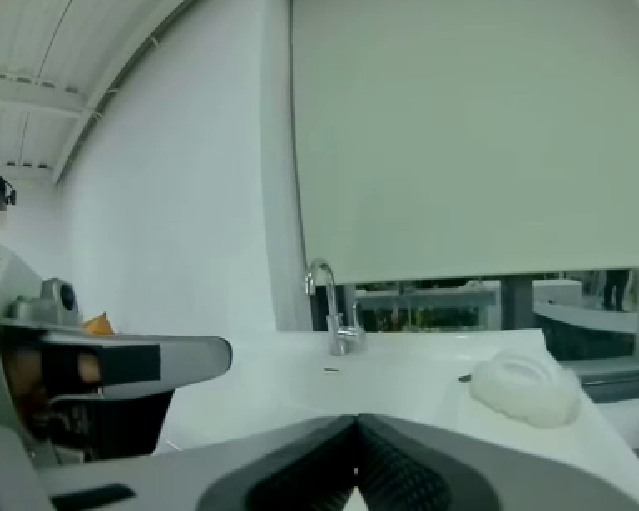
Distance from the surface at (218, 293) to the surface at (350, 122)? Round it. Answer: That's roughly 79 cm.
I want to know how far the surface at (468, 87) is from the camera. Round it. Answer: The surface at (468, 87) sits about 66 cm away.
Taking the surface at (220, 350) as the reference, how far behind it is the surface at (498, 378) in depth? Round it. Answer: The surface at (498, 378) is farther by 15 cm.
